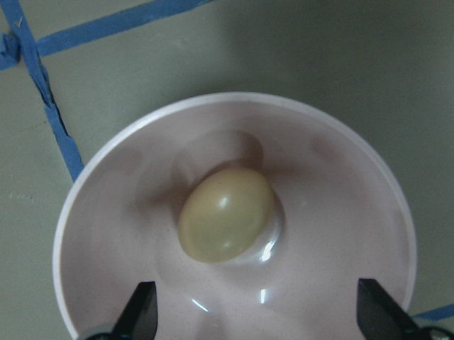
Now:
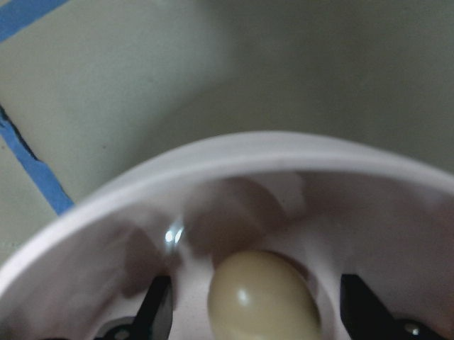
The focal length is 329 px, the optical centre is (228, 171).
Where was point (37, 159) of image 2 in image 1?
[68, 135]
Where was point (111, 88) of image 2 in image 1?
[134, 94]
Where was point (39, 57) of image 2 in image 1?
[88, 65]
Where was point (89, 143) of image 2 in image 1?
[109, 130]
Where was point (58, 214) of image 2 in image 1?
[73, 178]
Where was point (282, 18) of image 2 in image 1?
[257, 70]
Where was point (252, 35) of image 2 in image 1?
[236, 77]
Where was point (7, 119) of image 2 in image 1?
[54, 102]
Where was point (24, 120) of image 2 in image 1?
[66, 106]
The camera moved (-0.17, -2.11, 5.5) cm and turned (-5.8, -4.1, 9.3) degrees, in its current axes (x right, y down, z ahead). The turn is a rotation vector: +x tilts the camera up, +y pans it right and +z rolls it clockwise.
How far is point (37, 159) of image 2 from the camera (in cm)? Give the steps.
Match in image 1: (68, 135)
Lens distortion: small
Corrected for the turn = (68, 135) rotated by (5.8, 4.1, -9.3) degrees = (88, 127)
Parallax in x = 88 − 37 = 51 px
Pixels from centre = 88 − 228 = -140 px
Depth = (focal length × move right − pixels from centre × move ahead) ÷ parallax = (329 × (-0.17) − (-140) × 5.5) ÷ 51 = (-55.93 − (-770)) ÷ 51 = 714.07 ÷ 51 = 14.0 cm
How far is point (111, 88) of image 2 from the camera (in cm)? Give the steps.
Match in image 1: (134, 94)
Lens distortion: small
Corrected for the turn = (134, 94) rotated by (5.8, 4.1, -9.3) degrees = (143, 75)
Parallax in x = 143 − 111 = 32 px
Pixels from centre = 143 − 228 = -85 px
Depth = (focal length × move right − pixels from centre × move ahead) ÷ parallax = (329 × (-0.17) − (-85) × 5.5) ÷ 32 = (-55.93 − (-467.5)) ÷ 32 = 411.57 ÷ 32 = 12.9 cm
